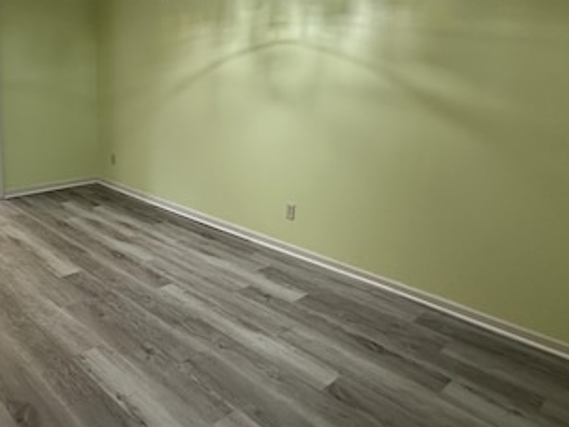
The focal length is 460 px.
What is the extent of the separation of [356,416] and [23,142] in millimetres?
4137

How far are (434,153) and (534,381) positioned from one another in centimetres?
122

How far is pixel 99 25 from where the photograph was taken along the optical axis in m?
4.70

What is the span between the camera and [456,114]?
2.82 metres

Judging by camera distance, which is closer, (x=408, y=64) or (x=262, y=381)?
(x=262, y=381)

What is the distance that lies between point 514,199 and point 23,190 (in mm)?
4402

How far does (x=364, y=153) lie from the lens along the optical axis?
3.19 metres

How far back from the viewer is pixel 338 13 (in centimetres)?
307

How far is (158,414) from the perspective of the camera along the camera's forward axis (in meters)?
1.97

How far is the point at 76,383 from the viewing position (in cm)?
205

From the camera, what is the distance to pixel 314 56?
3.25m

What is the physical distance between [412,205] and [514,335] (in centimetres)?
85

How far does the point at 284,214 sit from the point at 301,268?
0.43 metres

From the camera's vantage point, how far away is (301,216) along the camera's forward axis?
359cm

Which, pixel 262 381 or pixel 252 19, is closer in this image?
pixel 262 381

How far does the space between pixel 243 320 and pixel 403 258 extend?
112 centimetres

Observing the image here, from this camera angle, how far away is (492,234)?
2.87 m

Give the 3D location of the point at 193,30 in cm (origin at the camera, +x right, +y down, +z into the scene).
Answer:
(-84, -166, 388)

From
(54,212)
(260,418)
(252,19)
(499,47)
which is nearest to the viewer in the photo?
(260,418)

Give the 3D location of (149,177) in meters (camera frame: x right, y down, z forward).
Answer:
(-1.47, -0.40, 4.68)

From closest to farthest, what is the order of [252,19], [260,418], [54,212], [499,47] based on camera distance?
[260,418]
[499,47]
[252,19]
[54,212]

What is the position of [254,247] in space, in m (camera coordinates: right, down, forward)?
(-0.29, 0.25, 3.81)

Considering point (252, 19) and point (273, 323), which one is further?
point (252, 19)
